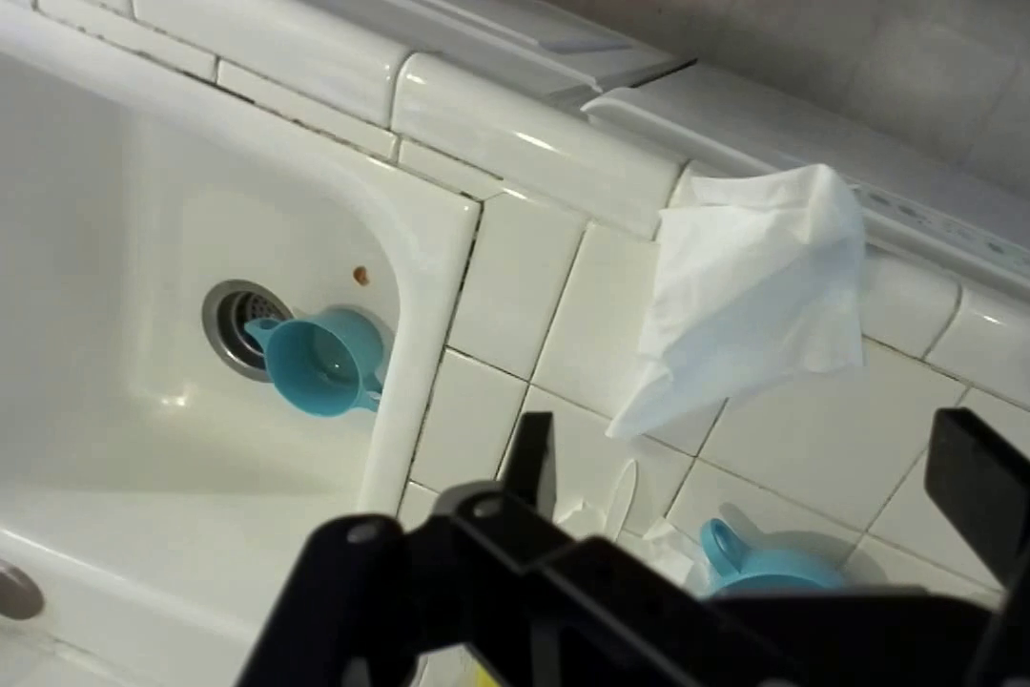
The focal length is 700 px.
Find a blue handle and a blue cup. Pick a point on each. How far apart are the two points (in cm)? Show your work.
Blue handle: pixel (727, 551), depth ≈ 39.8 cm
Blue cup: pixel (324, 349), depth ≈ 67.1 cm
Difference across the image ≈ 36.1 cm
Depth difference = 67.1 − 39.8 = 27.3 cm
Distance = √(difference across the image² + depth difference²) = √(36.1² + 27.3²) = 45.3 cm
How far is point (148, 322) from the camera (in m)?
0.738
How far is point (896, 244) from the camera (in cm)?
36.2
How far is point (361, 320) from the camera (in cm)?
66.7
